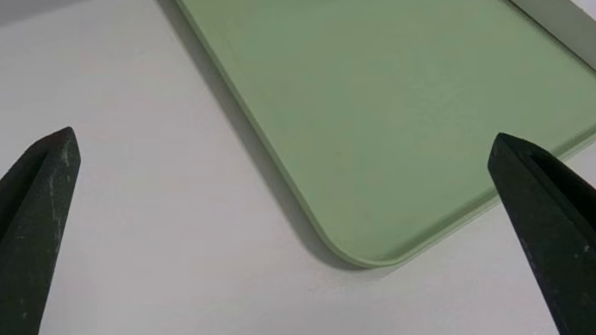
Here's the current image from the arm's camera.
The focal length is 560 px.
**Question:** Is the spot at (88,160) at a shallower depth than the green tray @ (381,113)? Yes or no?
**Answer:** Yes.

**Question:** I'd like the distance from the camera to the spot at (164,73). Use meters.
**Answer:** 0.320 meters.

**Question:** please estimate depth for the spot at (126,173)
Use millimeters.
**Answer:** 288 millimeters.

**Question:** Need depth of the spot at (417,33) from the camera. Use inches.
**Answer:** 15.4 inches.

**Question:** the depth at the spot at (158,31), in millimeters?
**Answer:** 331 millimeters.

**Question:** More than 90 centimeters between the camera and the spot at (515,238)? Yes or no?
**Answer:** No.

